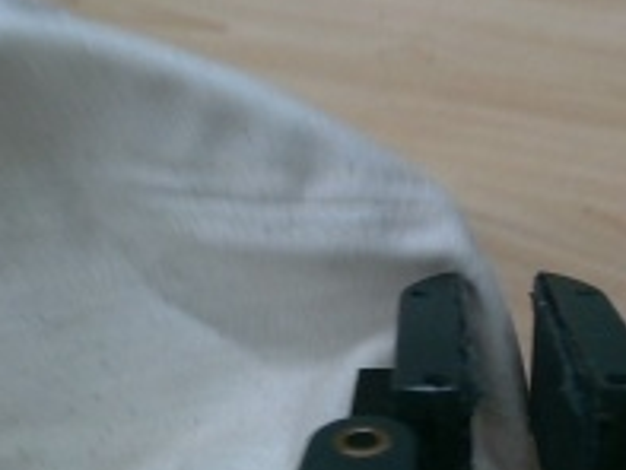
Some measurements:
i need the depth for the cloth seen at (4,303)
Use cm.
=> Estimated at 16.7 cm.
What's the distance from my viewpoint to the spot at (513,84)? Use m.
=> Depth: 0.234 m.
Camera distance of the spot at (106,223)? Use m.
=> Around 0.169 m.
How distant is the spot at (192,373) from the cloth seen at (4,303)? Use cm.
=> My estimate is 4.3 cm.
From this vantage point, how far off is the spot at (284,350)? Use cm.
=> Around 16.4 cm.
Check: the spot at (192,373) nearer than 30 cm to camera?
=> Yes.
